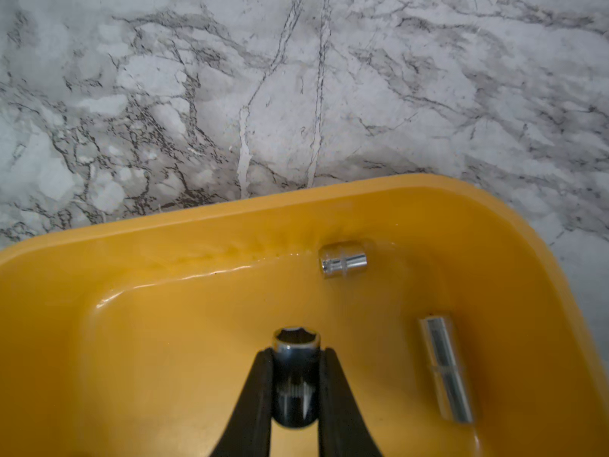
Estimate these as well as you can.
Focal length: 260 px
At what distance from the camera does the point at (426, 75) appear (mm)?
191 mm or so.

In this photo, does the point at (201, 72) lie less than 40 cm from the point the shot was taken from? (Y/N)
Y

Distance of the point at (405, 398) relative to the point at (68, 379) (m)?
Estimated: 0.186 m.

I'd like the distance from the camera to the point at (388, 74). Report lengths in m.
I'd say 0.192 m.

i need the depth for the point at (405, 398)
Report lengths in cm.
Depth: 14.2 cm.

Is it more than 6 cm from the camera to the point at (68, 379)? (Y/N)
Y

